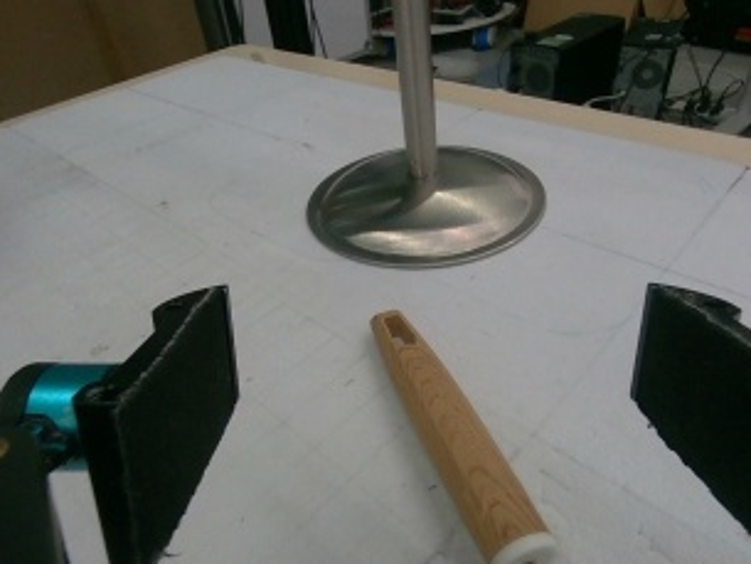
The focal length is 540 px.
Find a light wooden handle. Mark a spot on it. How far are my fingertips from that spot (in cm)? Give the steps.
Where the fingertips would meet: pixel (420, 326), depth: about 11.2 cm
Light wooden handle: pixel (496, 511), depth: about 15.3 cm
Ahead = object depth - fingertip depth = 15.3 - 11.2 = 4.1 cm
Right of the fingertips: about 2.5 cm
Down from the fingertips: about 5.6 cm
Distance = sqrt(ahead^2 + right^2 + down^2) = sqrt(4.1^2 + 2.5^2 + 5.6^2) = 7.4 cm
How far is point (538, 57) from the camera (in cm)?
154.5
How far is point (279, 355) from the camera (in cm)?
24.3
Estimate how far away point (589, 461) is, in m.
0.186
